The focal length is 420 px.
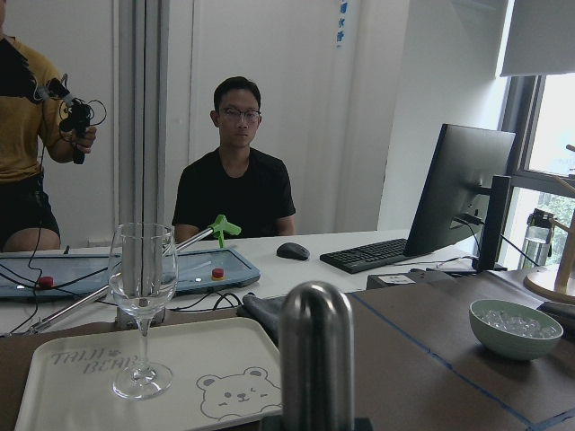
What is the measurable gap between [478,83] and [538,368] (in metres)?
2.33

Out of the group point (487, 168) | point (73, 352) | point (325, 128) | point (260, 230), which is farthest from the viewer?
point (325, 128)

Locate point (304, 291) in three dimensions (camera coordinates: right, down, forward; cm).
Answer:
(0.5, 2.2, 12.3)

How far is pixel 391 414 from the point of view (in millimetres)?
499

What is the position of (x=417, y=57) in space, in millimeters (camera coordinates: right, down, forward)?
(706, -880, 2282)

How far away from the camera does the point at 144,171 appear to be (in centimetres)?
58.4

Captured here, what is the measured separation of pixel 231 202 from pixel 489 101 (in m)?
1.91

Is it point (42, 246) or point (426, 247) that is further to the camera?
point (42, 246)

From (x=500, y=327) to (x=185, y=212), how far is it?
1232 mm

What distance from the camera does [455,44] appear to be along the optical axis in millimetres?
2388

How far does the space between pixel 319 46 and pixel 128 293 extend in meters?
2.55

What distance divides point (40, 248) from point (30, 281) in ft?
1.26

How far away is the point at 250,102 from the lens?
5.284 ft

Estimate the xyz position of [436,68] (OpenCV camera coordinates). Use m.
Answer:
(0.838, -0.845, 2.363)

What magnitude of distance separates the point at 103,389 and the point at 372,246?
3.618 ft

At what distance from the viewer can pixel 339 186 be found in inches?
106.73

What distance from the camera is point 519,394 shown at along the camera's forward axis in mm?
557

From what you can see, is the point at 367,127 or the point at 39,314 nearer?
the point at 39,314

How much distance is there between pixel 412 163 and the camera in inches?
97.51

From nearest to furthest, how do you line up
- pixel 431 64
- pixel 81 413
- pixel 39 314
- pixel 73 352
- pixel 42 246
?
pixel 81 413, pixel 73 352, pixel 39 314, pixel 42 246, pixel 431 64

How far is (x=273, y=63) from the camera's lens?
2.65m

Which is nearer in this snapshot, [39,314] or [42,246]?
[39,314]

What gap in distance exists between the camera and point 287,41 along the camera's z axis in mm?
2651
